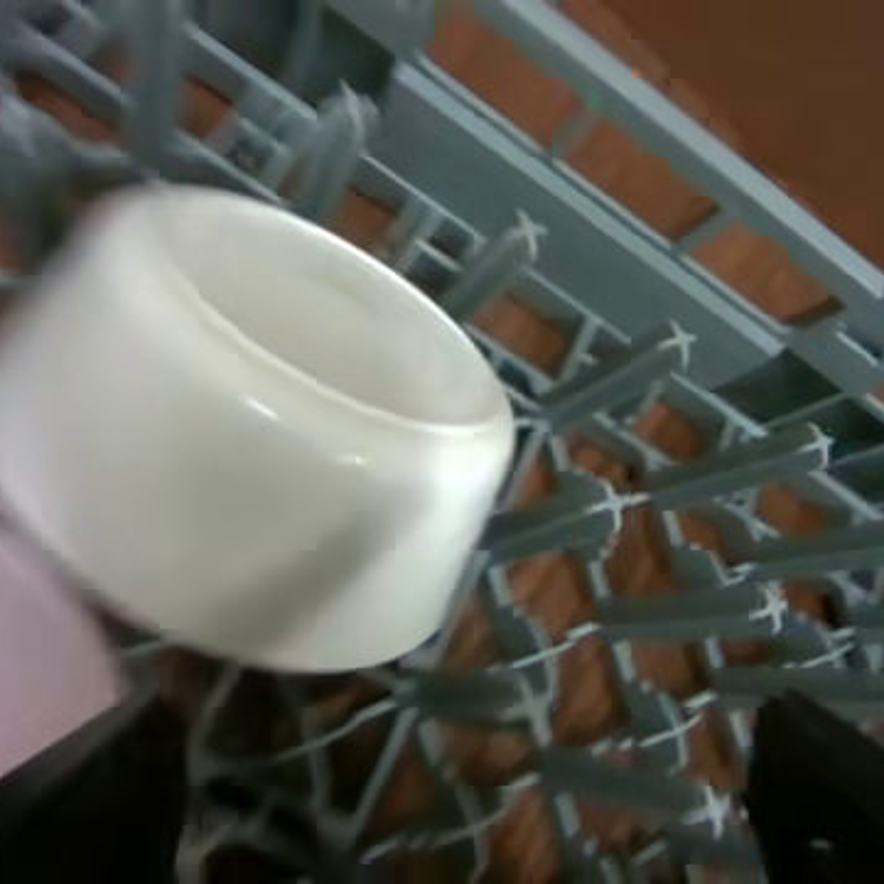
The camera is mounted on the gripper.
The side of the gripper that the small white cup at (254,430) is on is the left.
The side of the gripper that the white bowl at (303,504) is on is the left.
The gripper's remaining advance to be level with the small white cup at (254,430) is 5.6 cm.
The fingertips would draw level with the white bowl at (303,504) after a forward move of 5.5 cm.
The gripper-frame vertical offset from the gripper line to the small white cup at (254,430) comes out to 1.4 cm up.
